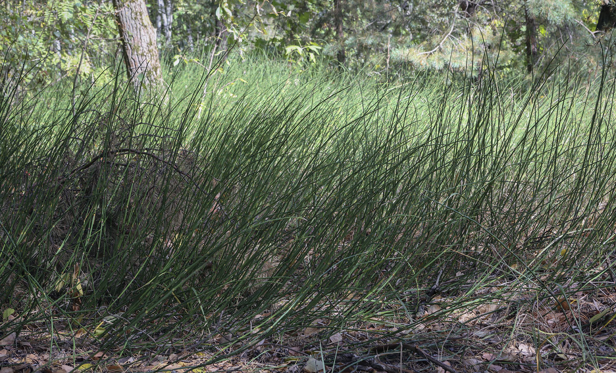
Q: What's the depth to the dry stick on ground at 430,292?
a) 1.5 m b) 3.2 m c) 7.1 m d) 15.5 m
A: a
